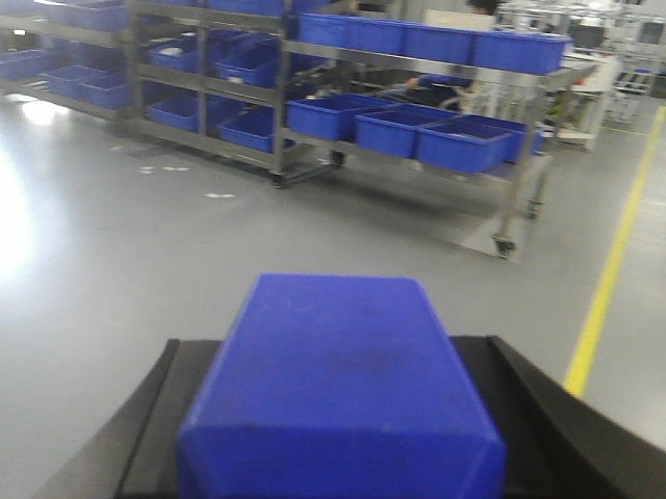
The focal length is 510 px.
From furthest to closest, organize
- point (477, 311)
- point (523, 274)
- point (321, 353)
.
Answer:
point (523, 274) → point (477, 311) → point (321, 353)

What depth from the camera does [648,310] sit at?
83.41 inches

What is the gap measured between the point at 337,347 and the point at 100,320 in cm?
195.0

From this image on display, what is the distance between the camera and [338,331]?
0.10 meters

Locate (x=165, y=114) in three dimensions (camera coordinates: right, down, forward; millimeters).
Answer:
(-1183, -826, 3663)

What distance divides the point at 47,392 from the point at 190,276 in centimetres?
75.2

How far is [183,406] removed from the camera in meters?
0.09

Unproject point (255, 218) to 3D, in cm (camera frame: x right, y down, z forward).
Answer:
(-41.3, -6.7, 273.7)

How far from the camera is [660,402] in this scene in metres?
1.62

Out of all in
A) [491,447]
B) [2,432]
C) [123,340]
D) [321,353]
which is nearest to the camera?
[491,447]

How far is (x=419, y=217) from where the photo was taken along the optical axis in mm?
2881

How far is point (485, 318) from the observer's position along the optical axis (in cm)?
199.5

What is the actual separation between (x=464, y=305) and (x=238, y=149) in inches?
75.42

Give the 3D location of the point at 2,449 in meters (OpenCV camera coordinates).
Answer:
(-0.838, 0.556, 1.310)

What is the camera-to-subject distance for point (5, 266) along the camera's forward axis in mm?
2113

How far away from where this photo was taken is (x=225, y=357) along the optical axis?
0.285ft

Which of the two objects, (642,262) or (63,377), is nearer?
(63,377)

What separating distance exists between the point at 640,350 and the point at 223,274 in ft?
5.30

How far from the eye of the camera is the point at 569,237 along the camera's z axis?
272.9cm

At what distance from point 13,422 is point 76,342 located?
355 millimetres

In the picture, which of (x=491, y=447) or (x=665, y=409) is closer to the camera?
(x=491, y=447)

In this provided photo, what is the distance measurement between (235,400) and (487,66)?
2.49 metres

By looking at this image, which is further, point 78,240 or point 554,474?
point 78,240
